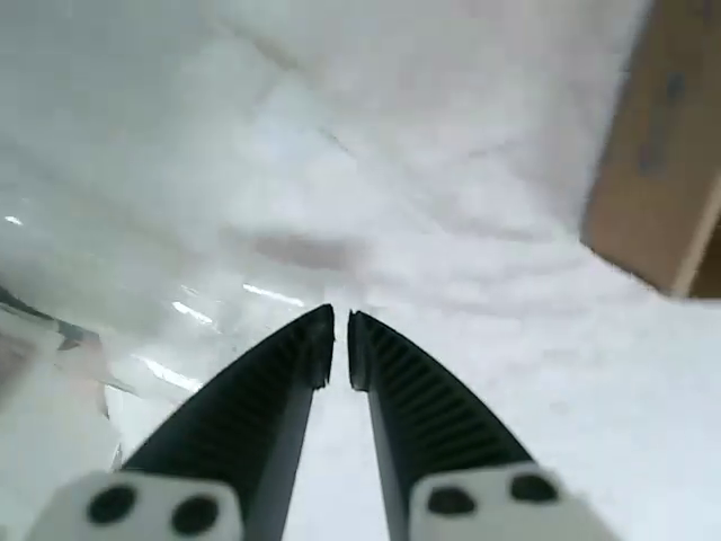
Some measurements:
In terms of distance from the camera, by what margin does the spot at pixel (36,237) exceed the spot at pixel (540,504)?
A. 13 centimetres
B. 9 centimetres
B.
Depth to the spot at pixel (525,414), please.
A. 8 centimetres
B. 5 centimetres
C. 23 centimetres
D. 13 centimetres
C.
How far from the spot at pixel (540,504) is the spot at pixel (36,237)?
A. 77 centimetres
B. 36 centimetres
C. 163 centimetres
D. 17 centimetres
D.
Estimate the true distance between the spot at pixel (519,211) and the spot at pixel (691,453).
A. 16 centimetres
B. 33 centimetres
A.
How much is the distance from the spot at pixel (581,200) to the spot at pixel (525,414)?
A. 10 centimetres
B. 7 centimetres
A.
